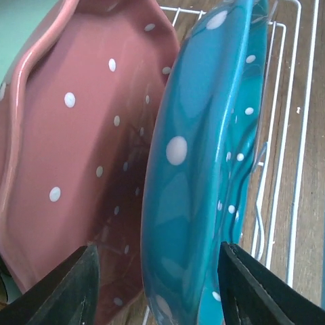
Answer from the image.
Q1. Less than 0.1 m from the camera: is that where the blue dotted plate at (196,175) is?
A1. yes

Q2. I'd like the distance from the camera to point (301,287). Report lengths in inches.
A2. approximately 8.9 in

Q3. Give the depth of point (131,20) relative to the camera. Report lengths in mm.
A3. approximately 154 mm

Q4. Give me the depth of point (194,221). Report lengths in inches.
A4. approximately 2.9 in

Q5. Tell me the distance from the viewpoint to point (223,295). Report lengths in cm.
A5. approximately 9.0 cm

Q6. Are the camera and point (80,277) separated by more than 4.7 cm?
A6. yes

